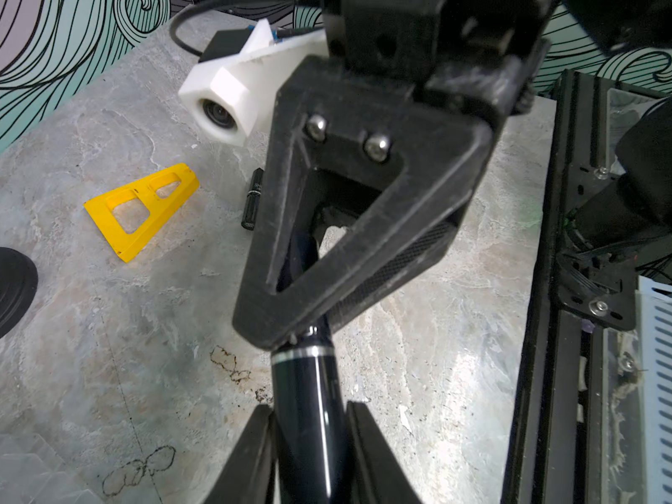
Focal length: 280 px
**What's the 3D distance point <408, 336> to point <293, 374>?
A: 2.5 centimetres
B: 11.1 centimetres
C: 5.2 centimetres
D: 23.3 centimetres**
D

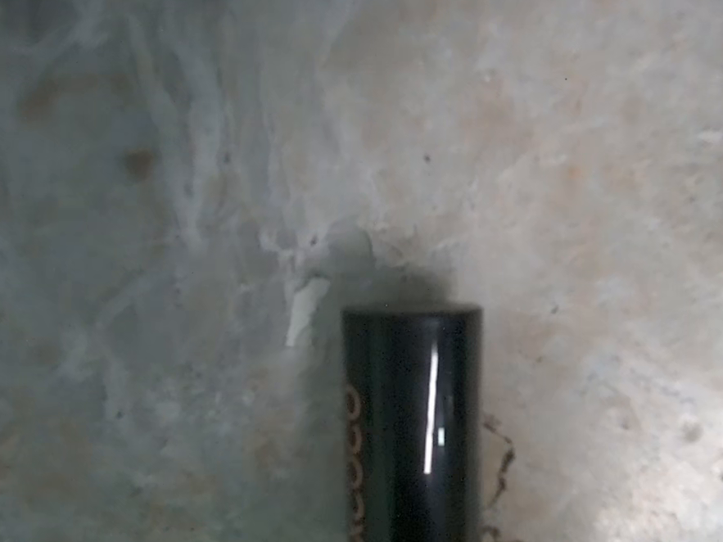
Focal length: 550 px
**What's the 3D distance point <710, 41> to point <57, 467>?
A: 2.9 centimetres
B: 1.4 centimetres
C: 12.2 centimetres
D: 5.9 centimetres**
C

